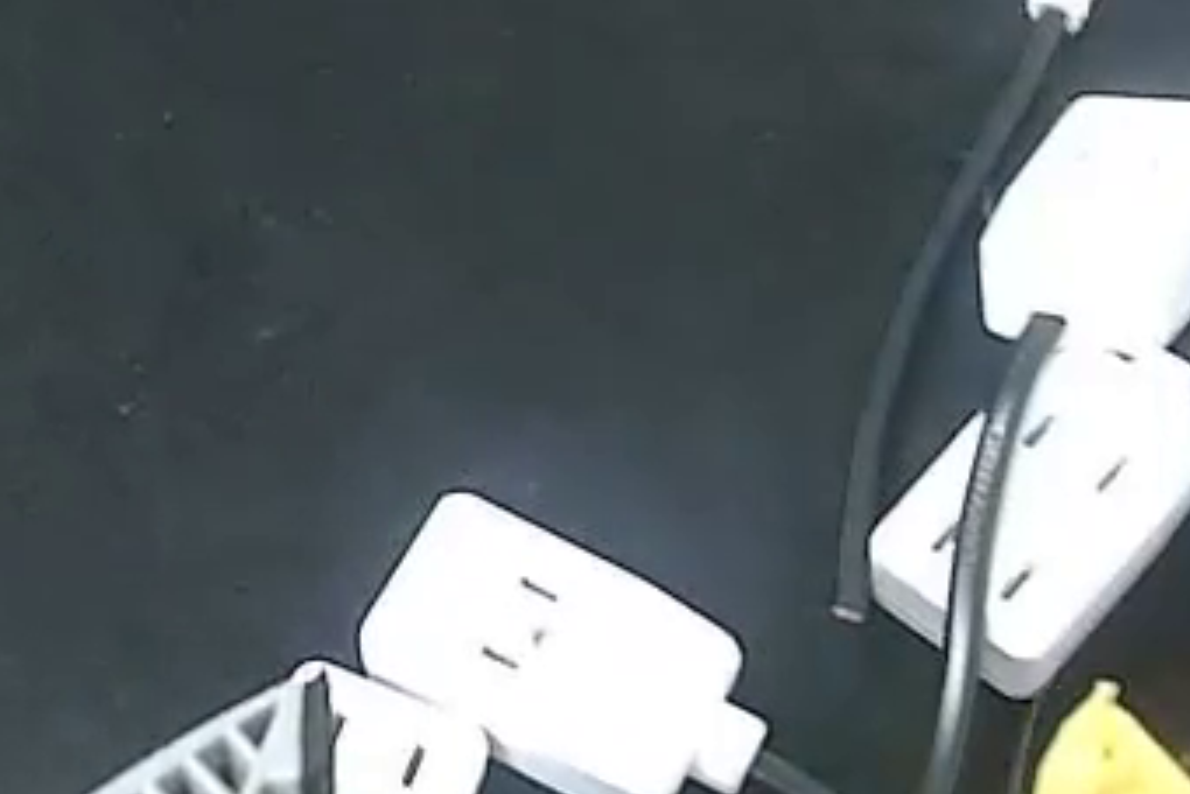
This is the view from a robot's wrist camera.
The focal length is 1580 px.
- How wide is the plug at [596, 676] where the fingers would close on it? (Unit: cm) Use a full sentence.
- From the image, the width of the plug at [596, 676] is estimated at 3.2 centimetres.
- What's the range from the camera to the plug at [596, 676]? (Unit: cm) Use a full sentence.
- From the viewpoint of this photo, the plug at [596, 676] is 22.0 centimetres away.
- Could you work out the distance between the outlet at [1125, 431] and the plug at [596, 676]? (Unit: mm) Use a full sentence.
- The Euclidean distance from the outlet at [1125, 431] to the plug at [596, 676] measures 87 millimetres.
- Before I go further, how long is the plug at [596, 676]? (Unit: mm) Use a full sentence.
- Based on the photo, the length of the plug at [596, 676] is estimated at 57 millimetres.
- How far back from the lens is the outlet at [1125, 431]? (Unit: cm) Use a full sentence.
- The estimated depth of the outlet at [1125, 431] from the camera is 23.3 centimetres.
